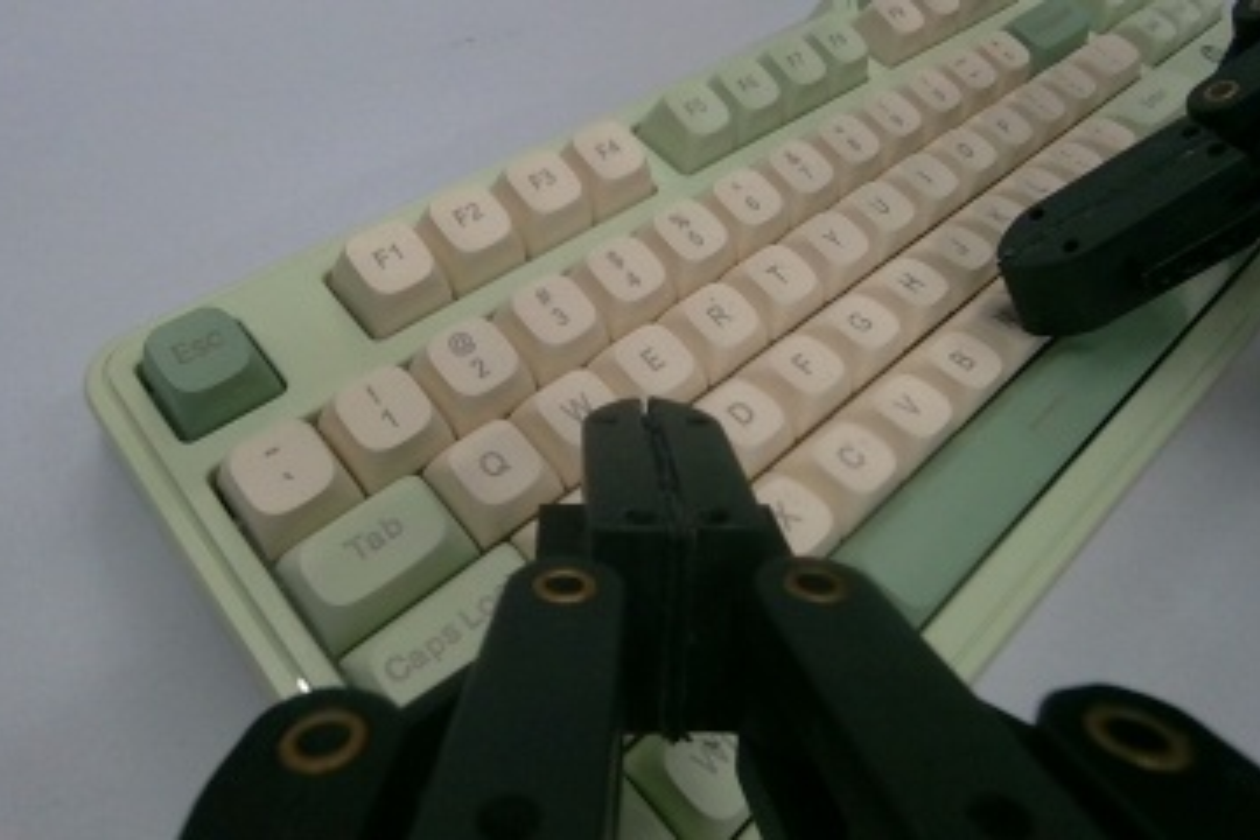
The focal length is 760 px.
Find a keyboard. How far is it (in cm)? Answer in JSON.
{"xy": [719, 253], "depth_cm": 16.1}
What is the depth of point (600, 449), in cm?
8.9
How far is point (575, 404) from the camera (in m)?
0.14
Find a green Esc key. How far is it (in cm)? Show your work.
Location: (211, 376)
Edges: (180, 319), (233, 418)
Size in the image = √((233 - 180)² + (418 - 319)²) = 112 px
Real size ≈ 1.9 cm
Depth = focal length · real size / size in the image = 760 · 1.9 / 112 = 12.9 cm
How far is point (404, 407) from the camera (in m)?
0.13
